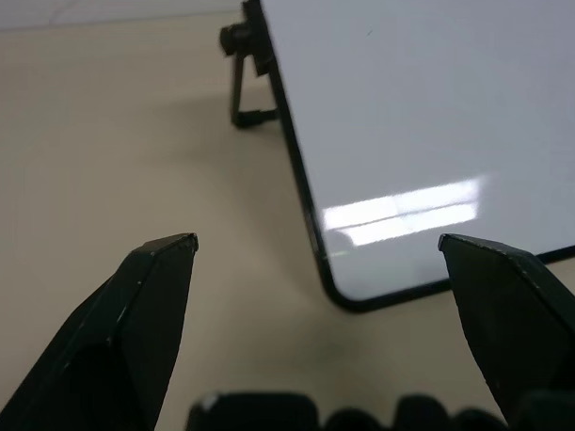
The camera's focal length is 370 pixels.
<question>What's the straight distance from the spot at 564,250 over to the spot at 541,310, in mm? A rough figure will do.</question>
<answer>105</answer>
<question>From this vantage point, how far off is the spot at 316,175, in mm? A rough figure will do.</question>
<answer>149</answer>
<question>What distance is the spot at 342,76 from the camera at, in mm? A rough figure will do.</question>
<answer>161</answer>
